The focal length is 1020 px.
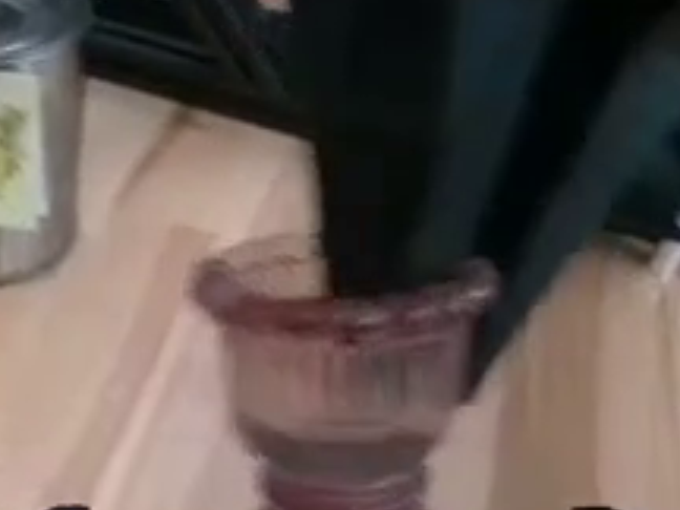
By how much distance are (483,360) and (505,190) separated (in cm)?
2.3

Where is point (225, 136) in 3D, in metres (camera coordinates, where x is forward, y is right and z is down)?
(0.455, -0.051, -0.051)

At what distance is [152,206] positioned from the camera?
407 millimetres

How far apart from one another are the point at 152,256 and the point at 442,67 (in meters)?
0.278

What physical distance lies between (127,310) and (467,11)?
0.262m

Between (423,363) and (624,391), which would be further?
(624,391)

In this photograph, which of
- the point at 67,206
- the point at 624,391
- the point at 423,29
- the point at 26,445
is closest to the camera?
the point at 423,29

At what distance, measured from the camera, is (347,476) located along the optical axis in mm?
129

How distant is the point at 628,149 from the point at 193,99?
1.145 feet

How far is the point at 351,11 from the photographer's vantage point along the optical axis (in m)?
0.126

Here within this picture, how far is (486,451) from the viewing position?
1.134 feet

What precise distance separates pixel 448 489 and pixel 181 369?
9.7 centimetres

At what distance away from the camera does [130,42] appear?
1.539 feet

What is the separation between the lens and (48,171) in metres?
0.328

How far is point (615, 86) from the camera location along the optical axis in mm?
131

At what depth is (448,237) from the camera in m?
0.129

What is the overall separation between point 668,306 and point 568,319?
50 millimetres

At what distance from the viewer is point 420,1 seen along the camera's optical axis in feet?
0.390

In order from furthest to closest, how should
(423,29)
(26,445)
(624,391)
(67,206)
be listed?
(624,391)
(67,206)
(26,445)
(423,29)

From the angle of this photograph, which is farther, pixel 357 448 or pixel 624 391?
pixel 624 391

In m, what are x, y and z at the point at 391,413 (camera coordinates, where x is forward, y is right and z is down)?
(0.127, 0.006, 0.020)

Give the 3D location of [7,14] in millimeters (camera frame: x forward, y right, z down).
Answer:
(322, -104, -75)
